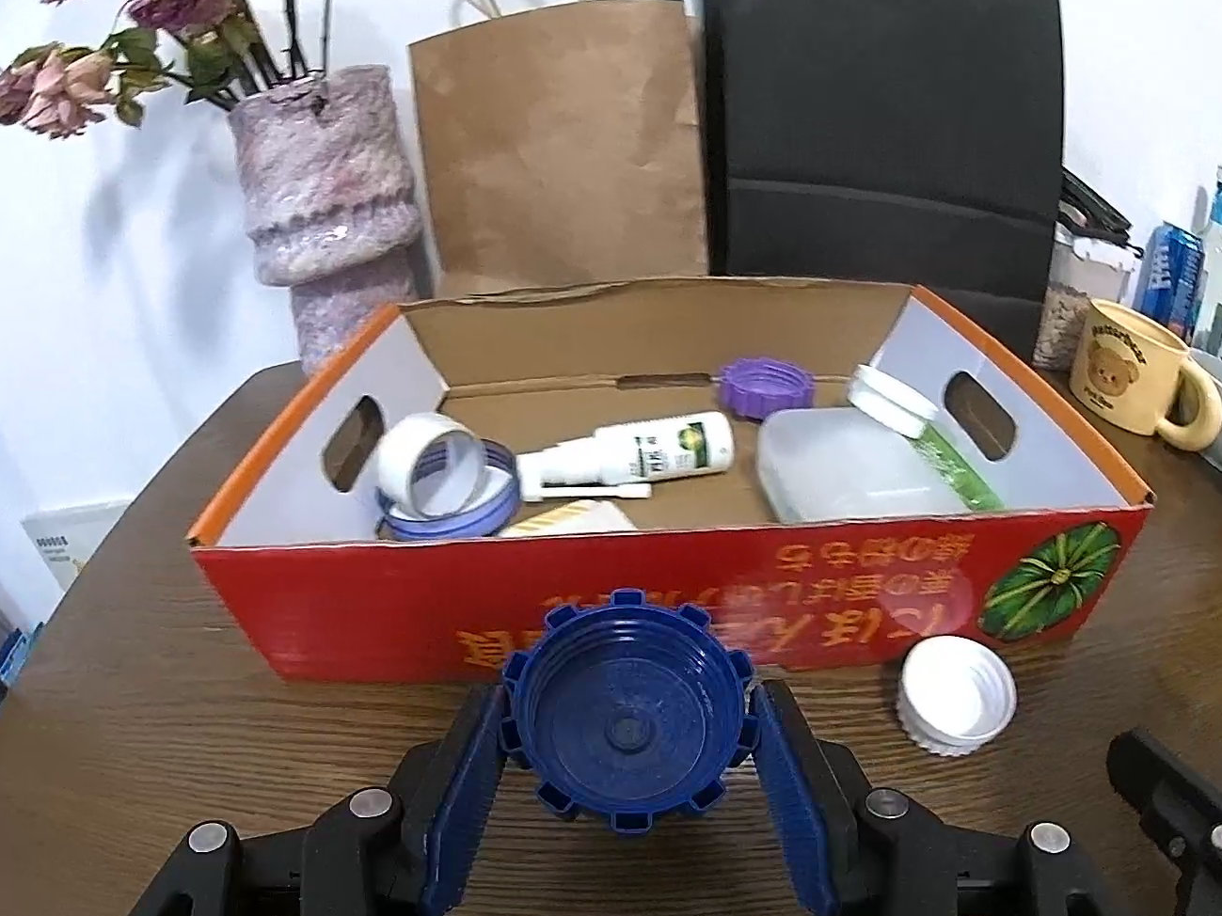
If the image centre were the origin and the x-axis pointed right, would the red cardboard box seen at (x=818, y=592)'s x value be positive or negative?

positive

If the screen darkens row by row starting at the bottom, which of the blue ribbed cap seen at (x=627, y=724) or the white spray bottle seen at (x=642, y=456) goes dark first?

the blue ribbed cap

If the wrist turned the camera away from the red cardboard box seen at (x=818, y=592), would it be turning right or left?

left

